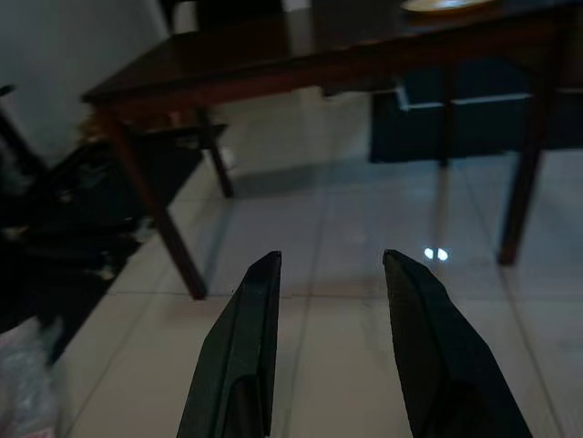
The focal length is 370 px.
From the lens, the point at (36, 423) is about 83.6 centimetres away.
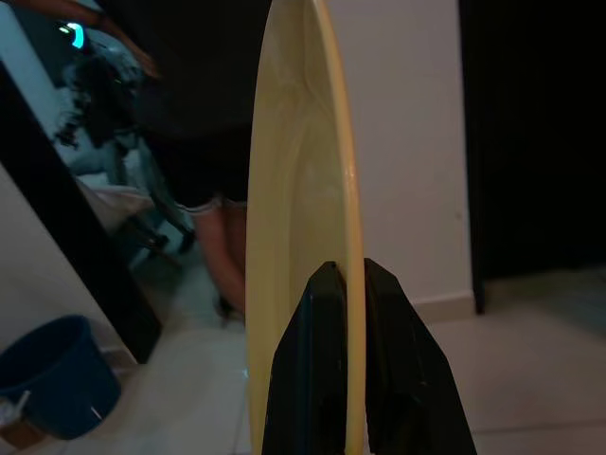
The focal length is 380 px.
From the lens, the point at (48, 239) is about 102.6 centimetres away.
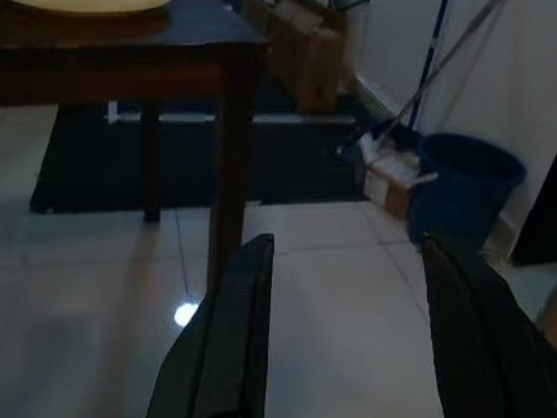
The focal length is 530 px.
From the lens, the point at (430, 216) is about 130.1 centimetres away.
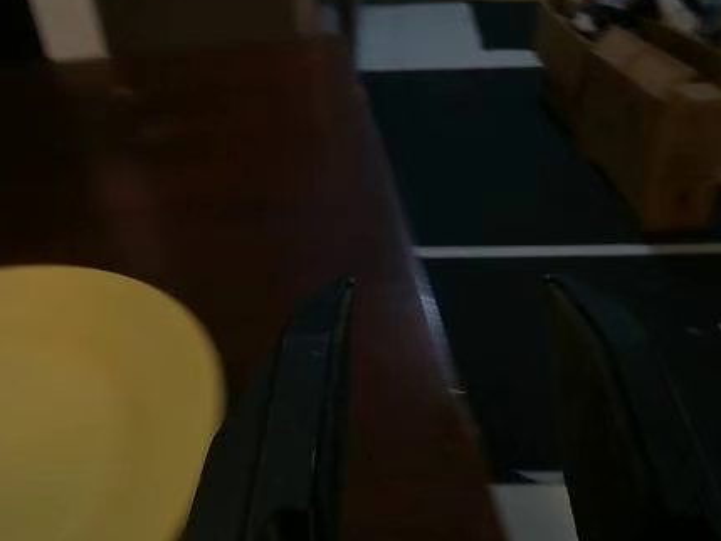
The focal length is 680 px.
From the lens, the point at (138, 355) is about 24.2 centimetres away.
